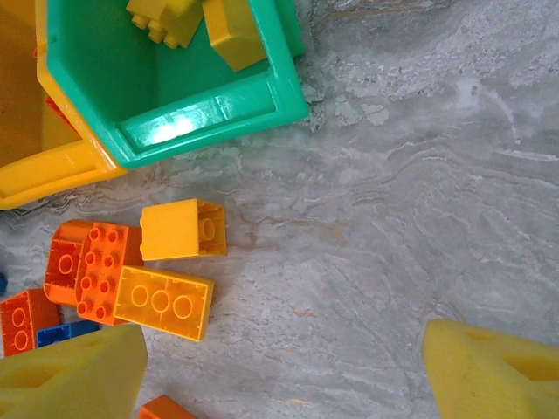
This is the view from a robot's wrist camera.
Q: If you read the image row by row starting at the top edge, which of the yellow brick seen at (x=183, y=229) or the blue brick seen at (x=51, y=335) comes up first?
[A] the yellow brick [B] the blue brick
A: A
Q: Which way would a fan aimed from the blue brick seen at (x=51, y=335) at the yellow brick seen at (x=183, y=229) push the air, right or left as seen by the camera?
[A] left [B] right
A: B
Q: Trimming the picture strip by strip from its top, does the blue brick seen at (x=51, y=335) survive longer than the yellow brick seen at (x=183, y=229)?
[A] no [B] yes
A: B
